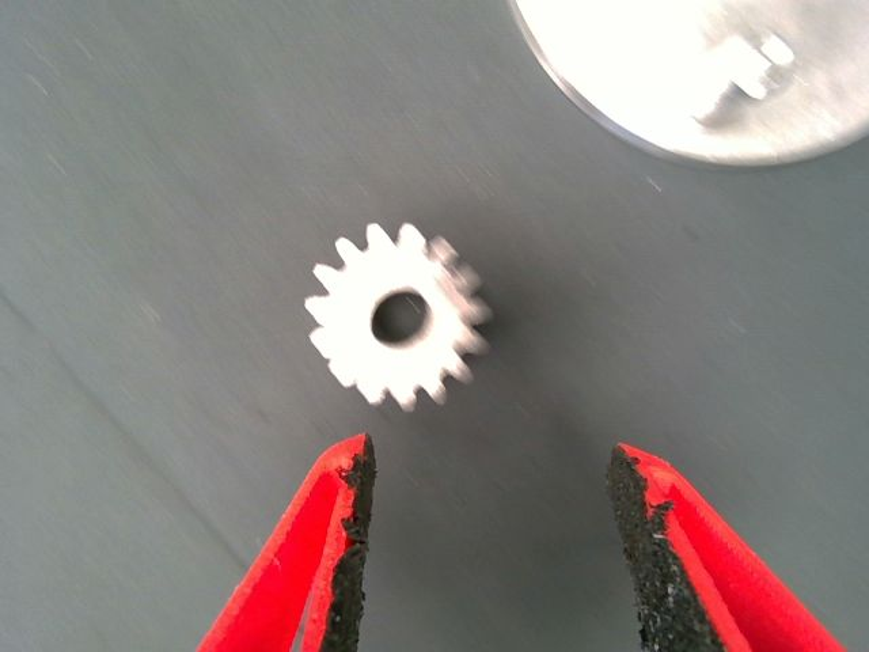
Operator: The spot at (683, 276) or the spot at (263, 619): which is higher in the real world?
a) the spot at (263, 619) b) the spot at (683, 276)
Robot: a) the spot at (263, 619)
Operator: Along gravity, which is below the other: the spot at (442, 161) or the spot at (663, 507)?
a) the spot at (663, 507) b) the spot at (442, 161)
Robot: b) the spot at (442, 161)
